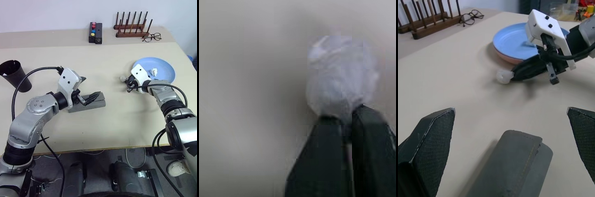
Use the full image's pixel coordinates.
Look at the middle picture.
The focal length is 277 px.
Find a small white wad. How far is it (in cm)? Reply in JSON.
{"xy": [340, 73], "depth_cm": 8.9}
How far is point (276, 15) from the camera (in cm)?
12.1
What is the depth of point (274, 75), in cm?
10.6
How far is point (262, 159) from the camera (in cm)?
9.4
